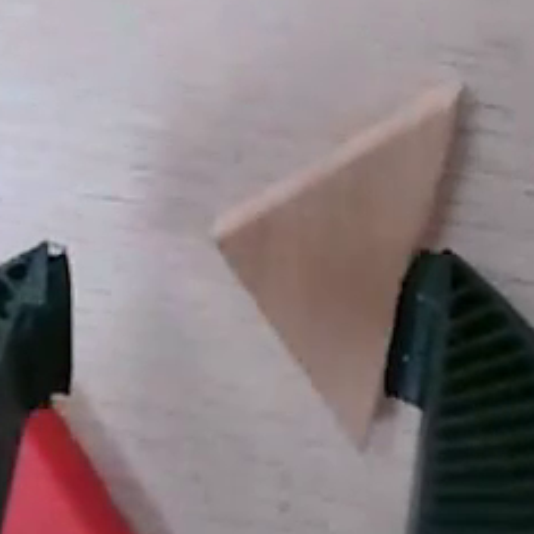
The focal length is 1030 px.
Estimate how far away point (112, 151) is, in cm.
14.1
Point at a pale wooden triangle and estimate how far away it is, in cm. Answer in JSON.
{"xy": [321, 246], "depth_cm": 13.4}
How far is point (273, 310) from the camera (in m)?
0.138
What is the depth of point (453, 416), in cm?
9.9
